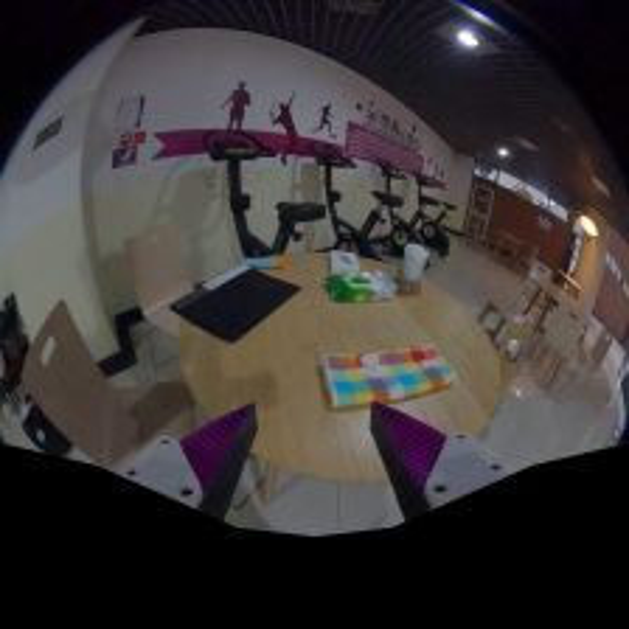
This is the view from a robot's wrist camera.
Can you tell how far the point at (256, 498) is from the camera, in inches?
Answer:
32.4 in
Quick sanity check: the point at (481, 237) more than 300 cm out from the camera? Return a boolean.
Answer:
true
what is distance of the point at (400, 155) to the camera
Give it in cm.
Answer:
331.8 cm
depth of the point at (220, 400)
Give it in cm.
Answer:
39.3 cm
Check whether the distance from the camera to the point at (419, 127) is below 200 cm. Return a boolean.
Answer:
false
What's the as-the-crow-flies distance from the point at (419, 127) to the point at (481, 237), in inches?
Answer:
151.4 in
